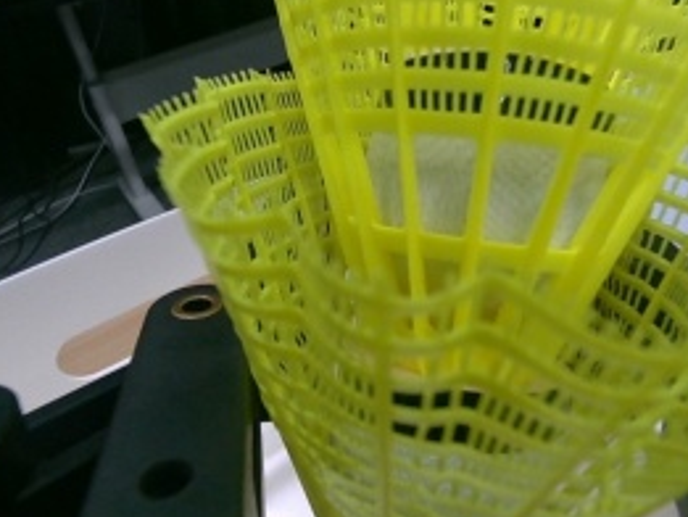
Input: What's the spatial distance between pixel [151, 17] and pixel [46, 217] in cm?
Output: 67 centimetres
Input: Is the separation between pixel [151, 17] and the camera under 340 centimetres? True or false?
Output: True
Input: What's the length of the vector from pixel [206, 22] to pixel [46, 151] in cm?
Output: 61 centimetres
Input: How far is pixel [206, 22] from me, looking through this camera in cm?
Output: 179 centimetres
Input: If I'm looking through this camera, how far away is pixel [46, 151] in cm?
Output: 163 centimetres
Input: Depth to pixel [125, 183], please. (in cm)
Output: 174 centimetres
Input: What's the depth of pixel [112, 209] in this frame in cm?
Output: 180 centimetres
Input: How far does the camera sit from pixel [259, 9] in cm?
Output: 185 centimetres
